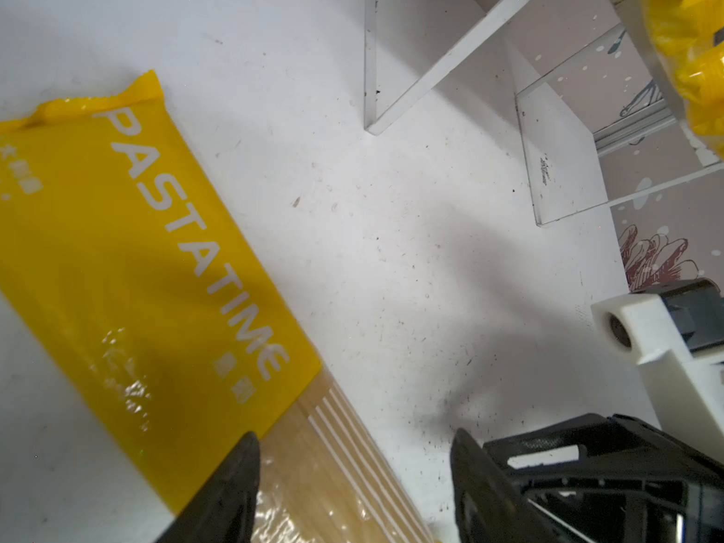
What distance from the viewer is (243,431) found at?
134 mm

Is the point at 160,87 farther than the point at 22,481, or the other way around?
the point at 160,87

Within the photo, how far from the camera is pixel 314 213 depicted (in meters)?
0.208

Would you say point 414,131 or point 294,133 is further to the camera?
point 414,131

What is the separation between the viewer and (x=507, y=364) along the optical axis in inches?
11.96

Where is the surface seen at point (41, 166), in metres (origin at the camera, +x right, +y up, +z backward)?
(-0.118, 0.036, -0.111)

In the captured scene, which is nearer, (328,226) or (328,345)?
(328,345)

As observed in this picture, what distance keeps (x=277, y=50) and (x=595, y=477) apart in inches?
11.91

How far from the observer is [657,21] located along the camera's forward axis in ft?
0.459

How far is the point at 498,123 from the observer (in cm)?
41.9

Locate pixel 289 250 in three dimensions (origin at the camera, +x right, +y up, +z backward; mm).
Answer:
(-45, 12, -190)

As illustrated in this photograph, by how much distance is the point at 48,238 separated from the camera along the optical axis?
0.108 m

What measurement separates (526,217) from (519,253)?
62 millimetres

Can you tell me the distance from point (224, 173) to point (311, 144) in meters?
0.069

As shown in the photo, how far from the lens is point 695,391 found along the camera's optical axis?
158 mm

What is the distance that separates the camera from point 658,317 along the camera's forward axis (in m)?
0.164

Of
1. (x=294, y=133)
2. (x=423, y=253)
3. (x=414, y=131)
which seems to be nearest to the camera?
(x=294, y=133)

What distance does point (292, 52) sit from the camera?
0.228 meters

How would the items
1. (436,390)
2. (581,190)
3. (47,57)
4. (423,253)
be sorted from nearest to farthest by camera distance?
(47,57) < (436,390) < (423,253) < (581,190)

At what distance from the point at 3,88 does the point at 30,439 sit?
13.3 centimetres

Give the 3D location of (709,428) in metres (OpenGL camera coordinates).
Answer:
(0.168, -0.071, -0.158)

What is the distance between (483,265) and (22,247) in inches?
12.60

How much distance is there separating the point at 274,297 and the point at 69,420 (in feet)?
0.290
